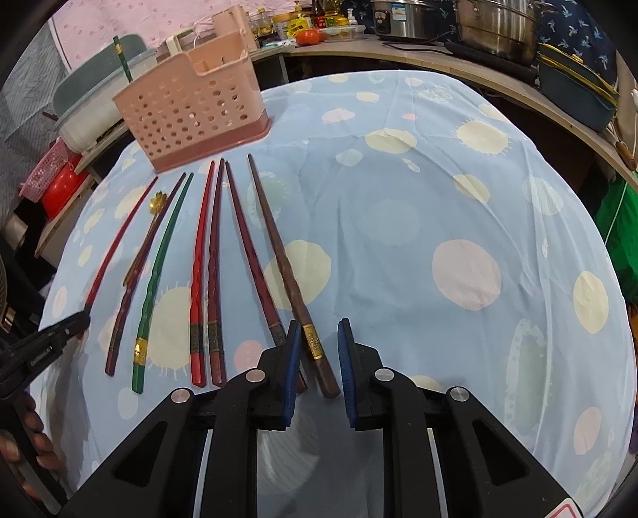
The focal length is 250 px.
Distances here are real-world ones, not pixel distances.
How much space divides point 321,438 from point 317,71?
1067 millimetres

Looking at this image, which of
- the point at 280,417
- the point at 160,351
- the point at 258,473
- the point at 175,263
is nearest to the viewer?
the point at 280,417

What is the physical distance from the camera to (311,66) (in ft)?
2.41

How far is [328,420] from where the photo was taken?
0.339ft

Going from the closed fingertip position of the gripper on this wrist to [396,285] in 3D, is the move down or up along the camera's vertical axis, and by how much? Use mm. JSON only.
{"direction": "up", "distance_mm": 27}

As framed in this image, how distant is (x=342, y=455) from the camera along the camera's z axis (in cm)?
9.2

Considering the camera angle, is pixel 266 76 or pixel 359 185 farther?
pixel 266 76

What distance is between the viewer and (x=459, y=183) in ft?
0.55

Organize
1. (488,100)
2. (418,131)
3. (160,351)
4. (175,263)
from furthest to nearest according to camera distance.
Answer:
(488,100) > (418,131) > (175,263) > (160,351)

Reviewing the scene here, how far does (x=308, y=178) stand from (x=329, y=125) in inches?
4.05

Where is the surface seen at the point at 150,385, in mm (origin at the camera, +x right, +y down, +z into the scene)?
(-115, 79, 124)

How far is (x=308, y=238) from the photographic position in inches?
6.53

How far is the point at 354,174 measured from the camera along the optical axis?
193 mm

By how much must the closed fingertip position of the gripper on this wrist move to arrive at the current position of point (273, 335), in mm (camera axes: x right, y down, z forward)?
(-27, 1, 4)

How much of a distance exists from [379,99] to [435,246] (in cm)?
26.1

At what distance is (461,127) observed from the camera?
0.21m

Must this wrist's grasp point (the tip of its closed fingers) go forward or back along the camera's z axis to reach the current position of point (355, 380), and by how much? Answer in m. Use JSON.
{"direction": "back", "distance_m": 0.055}

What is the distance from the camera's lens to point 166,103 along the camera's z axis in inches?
7.89

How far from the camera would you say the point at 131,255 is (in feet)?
0.65

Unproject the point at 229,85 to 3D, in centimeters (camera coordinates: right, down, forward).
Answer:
(-10.0, -20.1, 20.3)

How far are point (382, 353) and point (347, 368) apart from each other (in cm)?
4.0

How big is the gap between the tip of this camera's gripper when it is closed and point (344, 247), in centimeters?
5.8

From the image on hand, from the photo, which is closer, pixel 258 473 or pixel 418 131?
pixel 258 473

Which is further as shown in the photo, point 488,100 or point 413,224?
point 488,100

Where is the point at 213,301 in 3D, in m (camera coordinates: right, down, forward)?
(-0.070, 0.022, 0.150)

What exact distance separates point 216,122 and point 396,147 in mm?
207

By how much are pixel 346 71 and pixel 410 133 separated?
0.70 metres
